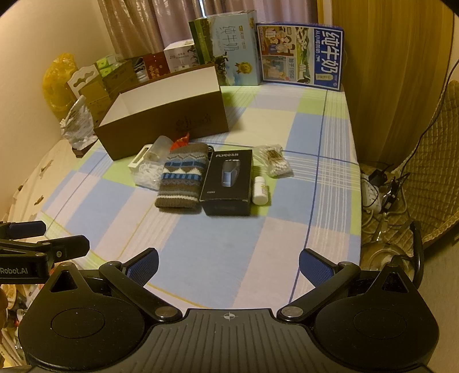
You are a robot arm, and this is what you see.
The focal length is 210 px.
the black shaver box near 227,188 grip opening (cm) = 8
distance camera to the brown cardboard box near 175,104 (cm) = 44
